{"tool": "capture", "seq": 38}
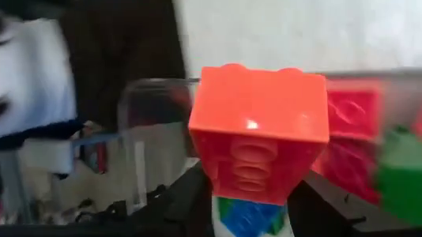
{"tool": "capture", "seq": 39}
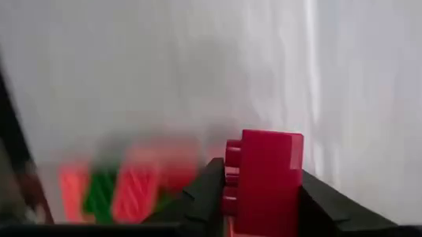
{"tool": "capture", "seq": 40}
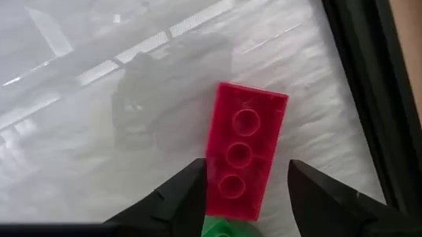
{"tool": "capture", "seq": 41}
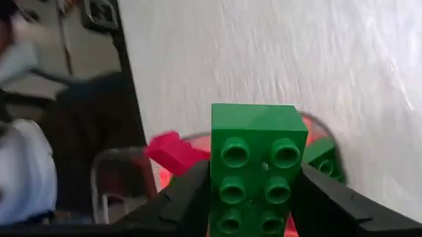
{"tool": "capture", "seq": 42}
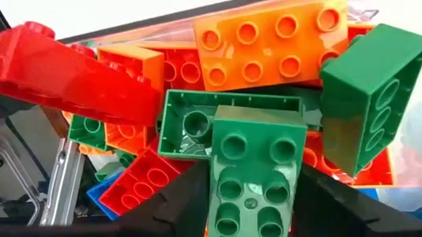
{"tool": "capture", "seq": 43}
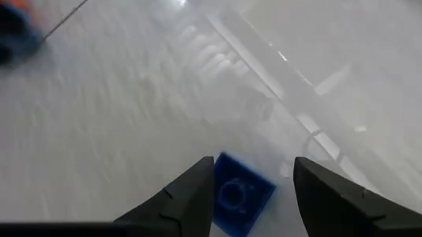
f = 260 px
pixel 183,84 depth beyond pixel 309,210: 9.9 centimetres
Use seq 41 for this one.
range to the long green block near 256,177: 9.1 centimetres
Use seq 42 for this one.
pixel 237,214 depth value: 9.4 centimetres
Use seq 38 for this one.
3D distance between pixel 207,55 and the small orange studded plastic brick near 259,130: 23.9 centimetres
